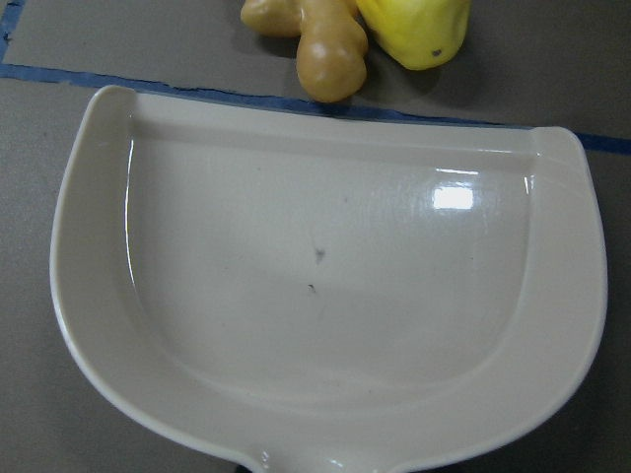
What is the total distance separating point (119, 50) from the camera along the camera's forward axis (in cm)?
26.3

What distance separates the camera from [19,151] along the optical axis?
0.238 meters

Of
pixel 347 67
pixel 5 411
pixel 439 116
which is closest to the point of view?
pixel 5 411

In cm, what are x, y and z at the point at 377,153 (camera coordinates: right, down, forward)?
(3.3, -4.6, 24.5)

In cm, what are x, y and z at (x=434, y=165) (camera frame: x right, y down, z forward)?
(6.3, -4.0, 24.4)

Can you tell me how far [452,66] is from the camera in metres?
0.271

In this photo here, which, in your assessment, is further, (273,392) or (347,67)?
(347,67)

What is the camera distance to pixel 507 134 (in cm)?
25.1

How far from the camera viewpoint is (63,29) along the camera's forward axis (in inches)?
10.43

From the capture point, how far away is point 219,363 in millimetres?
206

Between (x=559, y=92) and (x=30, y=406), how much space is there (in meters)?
0.319

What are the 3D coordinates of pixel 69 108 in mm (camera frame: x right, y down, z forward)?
(-133, -71, 248)

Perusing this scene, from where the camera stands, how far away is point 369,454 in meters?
0.170

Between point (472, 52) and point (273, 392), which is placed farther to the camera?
point (472, 52)

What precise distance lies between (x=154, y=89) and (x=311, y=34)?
0.092m

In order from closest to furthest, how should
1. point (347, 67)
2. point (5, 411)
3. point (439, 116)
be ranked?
point (5, 411) → point (347, 67) → point (439, 116)

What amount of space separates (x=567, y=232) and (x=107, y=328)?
21.6 centimetres

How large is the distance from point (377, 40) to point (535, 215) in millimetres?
129

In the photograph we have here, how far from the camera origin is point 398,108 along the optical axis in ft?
0.850

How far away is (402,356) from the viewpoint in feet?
0.691

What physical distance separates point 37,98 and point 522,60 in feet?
0.912

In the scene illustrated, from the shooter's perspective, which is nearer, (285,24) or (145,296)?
(145,296)

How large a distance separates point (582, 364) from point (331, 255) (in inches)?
4.53
